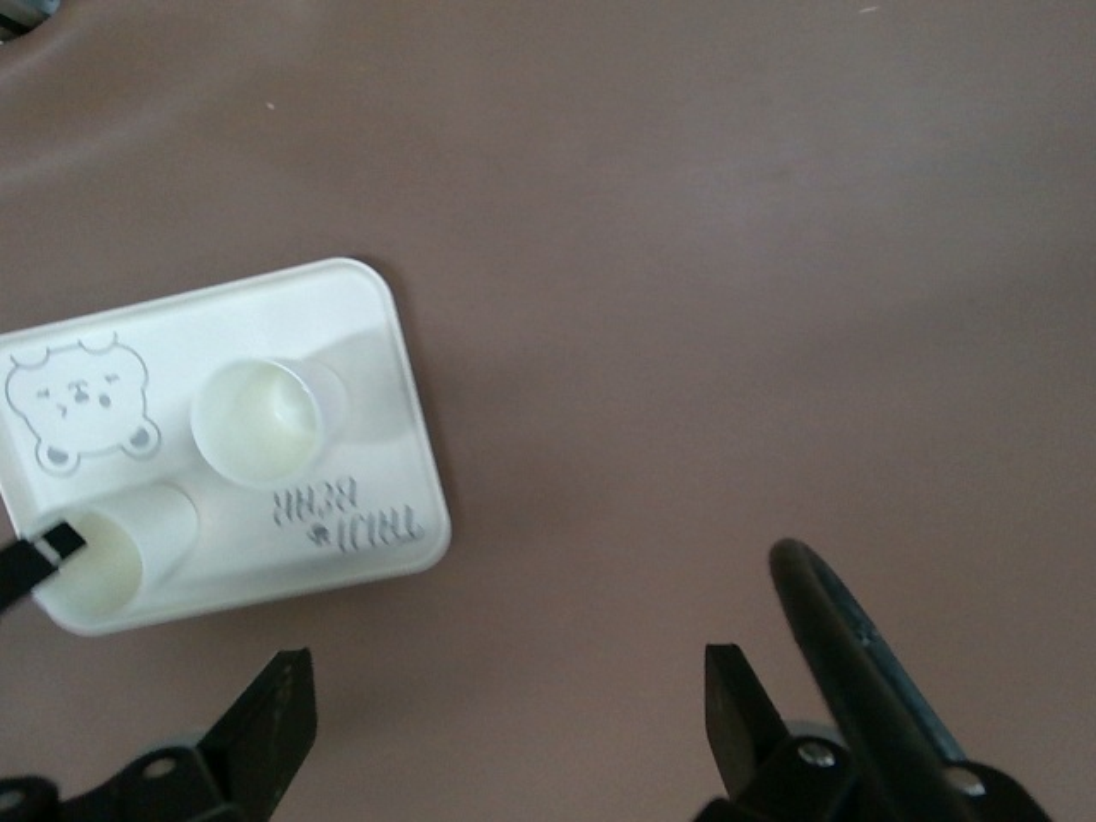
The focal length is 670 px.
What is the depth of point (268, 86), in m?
0.423
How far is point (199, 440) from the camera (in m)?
0.390
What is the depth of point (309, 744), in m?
0.143
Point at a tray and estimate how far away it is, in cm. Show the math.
Position in the image: (367, 518)
Endpoints: (176, 296), (247, 603)
Apparent size = √((247 - 176)² + (603 - 296)²) = 315 px
Actual size ≈ 22.3 cm
Distance from the camera = focal length × actual size / apparent size = 670 × 22.3 / 315 = 47.4 cm
